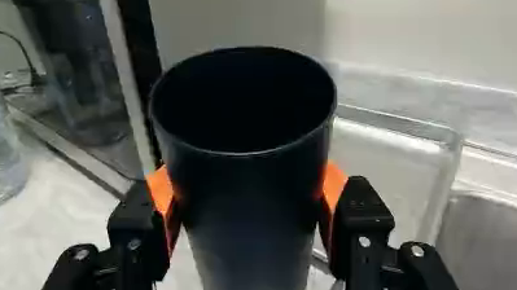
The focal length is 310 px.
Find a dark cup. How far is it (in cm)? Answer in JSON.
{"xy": [241, 115], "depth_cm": 18.3}
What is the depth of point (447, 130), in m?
0.480
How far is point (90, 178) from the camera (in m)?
0.465
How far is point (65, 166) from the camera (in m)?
0.494
